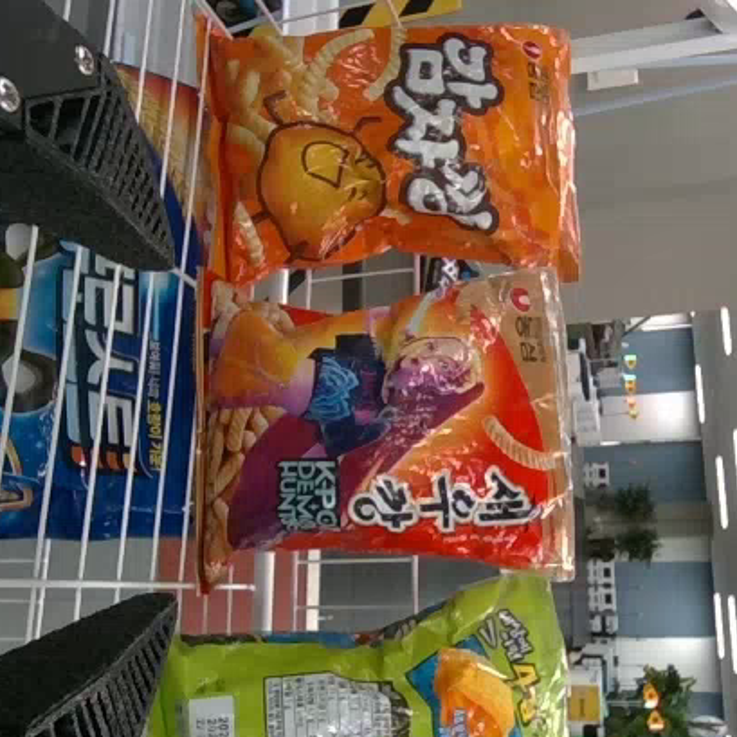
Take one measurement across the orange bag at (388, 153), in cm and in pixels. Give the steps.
Real size ≈ 21.5 cm
Edges: (210, 155), (572, 152)
Apparent size = √((572 − 210)² + (155 − 152)²) = 362 px
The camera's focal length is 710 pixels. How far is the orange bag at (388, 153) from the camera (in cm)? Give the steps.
Distance = focal length × real size ÷ apparent size = 710 × 21.5 ÷ 362 = 42.2 cm
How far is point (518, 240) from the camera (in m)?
0.41
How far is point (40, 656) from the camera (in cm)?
12.9
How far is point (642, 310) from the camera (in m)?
2.20
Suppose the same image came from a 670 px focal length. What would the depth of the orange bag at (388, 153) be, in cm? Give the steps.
Distance = focal length × real size ÷ apparent size = 670 × 21.5 ÷ 362 = 39.8 cm
